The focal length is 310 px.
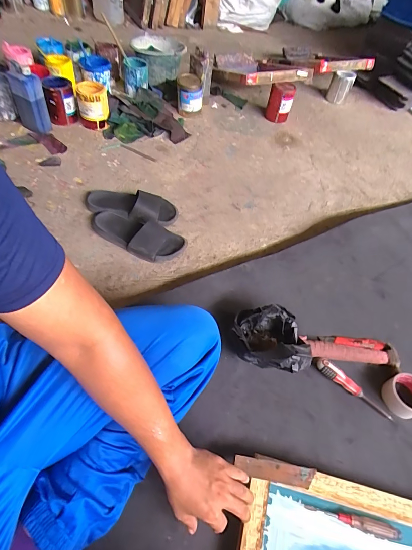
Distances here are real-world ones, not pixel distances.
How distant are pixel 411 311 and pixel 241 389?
1.703 ft

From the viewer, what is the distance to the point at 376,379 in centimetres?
72.5

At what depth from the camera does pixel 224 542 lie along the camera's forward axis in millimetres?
519

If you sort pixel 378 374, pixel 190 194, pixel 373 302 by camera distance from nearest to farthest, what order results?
pixel 378 374 < pixel 373 302 < pixel 190 194

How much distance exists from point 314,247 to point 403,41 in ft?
3.87

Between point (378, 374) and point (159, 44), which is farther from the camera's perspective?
point (159, 44)

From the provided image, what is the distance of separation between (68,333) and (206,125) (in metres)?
1.12

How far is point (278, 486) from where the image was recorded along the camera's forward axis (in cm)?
57.9

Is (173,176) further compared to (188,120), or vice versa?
(188,120)

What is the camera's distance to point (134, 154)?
1095 mm

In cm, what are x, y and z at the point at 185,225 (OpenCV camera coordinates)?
(-6.1, -15.2, 96.5)

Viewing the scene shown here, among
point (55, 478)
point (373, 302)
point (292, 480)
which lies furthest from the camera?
point (373, 302)

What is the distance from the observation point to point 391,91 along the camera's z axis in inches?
57.39

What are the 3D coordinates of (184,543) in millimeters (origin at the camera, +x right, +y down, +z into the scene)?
(-35, 442, 517)

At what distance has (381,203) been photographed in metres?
1.15

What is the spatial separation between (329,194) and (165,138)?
642mm

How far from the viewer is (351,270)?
0.90 m

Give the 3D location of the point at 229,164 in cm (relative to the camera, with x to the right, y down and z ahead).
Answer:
(8.6, -41.0, 115.8)

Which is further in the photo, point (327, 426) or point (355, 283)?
point (355, 283)

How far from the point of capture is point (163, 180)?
1.06 m

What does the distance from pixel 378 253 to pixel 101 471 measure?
2.930ft

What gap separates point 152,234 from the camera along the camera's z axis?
34.00 inches

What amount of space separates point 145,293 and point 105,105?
2.345ft
